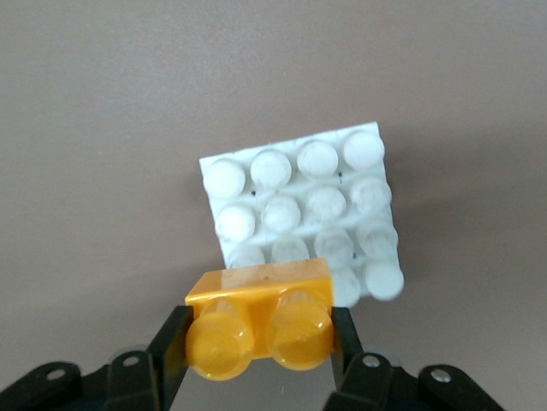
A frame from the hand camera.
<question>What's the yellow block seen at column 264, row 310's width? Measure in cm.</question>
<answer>Probably around 5.5 cm.</answer>
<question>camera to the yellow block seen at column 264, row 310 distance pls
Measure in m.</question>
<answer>Close to 0.157 m.</answer>
